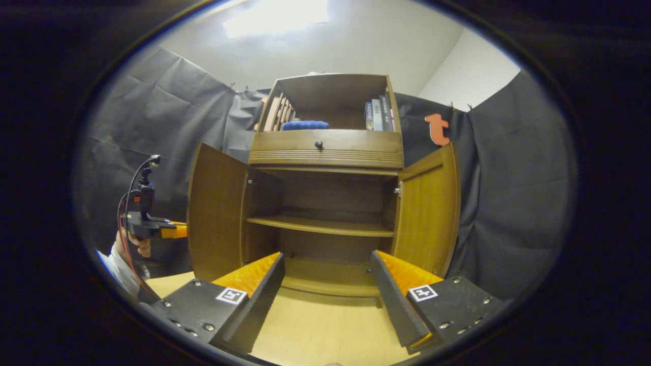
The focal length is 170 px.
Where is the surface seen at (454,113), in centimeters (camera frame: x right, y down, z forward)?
(86.8, -56.7, 73.3)

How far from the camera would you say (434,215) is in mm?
234

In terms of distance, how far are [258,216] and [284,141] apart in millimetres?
338

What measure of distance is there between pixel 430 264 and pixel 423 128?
90.1 centimetres

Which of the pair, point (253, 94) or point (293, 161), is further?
point (253, 94)

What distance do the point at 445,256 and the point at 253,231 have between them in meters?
0.60

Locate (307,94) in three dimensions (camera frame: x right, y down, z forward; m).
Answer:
(-0.099, -0.564, 0.741)

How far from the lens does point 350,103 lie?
793 mm

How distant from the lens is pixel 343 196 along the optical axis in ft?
2.58

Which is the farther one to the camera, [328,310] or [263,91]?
[263,91]

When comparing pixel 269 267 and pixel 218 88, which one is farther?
pixel 218 88

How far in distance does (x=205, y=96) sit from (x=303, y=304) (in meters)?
1.22

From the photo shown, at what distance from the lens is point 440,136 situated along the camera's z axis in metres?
0.76

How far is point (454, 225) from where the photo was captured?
6.52 inches

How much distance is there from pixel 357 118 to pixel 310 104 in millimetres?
290

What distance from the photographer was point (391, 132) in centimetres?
45.5

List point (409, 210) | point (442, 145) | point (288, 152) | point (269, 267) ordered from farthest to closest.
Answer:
point (442, 145) → point (288, 152) → point (409, 210) → point (269, 267)

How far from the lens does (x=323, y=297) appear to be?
1.662 ft

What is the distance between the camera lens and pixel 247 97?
88.7 centimetres

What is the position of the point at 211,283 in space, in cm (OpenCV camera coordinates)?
(-7.0, 6.8, 6.4)

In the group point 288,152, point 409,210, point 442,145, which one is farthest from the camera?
point 442,145

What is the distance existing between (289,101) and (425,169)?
861 mm

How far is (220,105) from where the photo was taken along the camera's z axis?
0.72 metres
